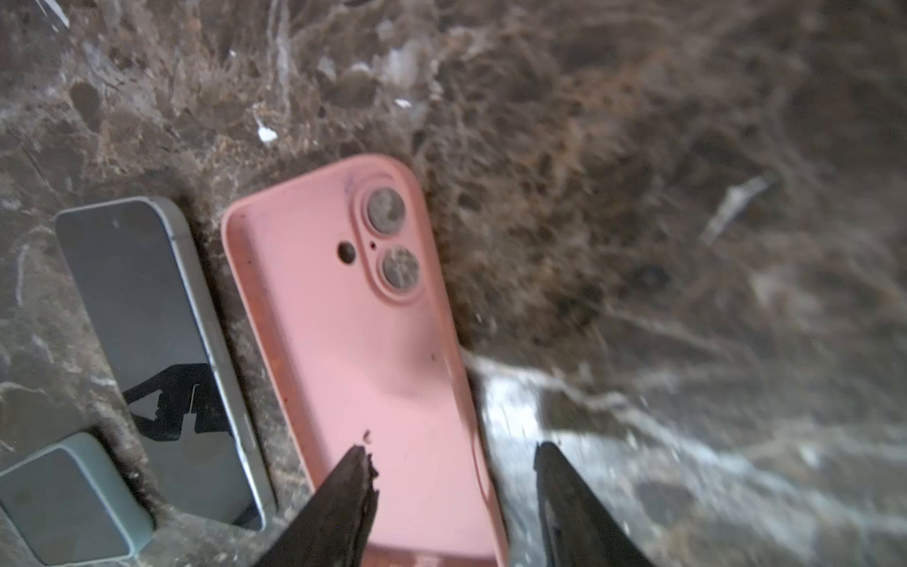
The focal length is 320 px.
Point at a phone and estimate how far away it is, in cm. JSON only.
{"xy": [127, 246], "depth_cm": 12.2}
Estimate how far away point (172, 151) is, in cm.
11.8
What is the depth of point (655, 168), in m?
0.079
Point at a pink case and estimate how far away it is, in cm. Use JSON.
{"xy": [357, 345], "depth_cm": 11.3}
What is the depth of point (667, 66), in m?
0.073
